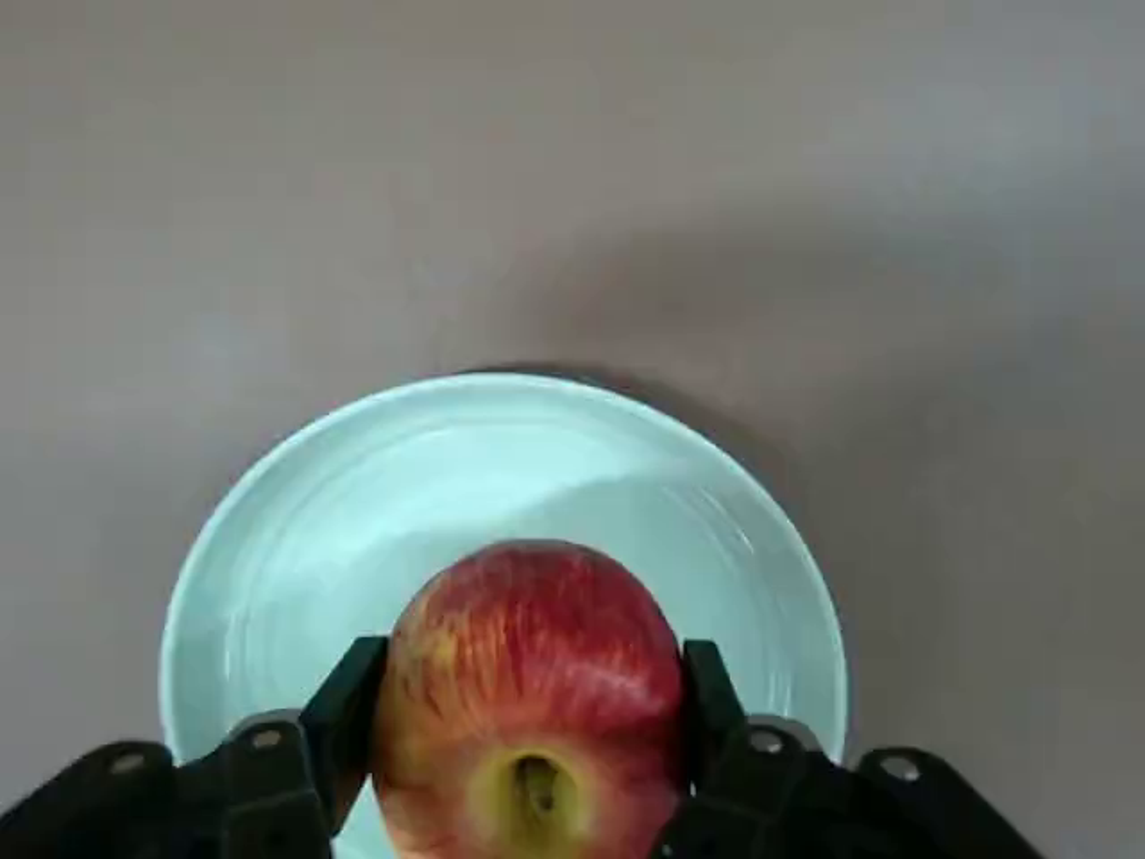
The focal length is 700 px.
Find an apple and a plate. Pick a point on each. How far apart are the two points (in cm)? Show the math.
Apple: at (526, 716), depth ≈ 11.7 cm
Plate: at (423, 473), depth ≈ 20.3 cm
Difference across the image ≈ 5.2 cm
Depth difference = 20.3 − 11.7 = 8.6 cm
Distance = √(difference across the image² + depth difference²) = √(5.2² + 8.6²) = 10.0 cm
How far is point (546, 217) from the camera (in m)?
0.20
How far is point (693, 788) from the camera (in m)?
0.12
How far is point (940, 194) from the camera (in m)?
0.20
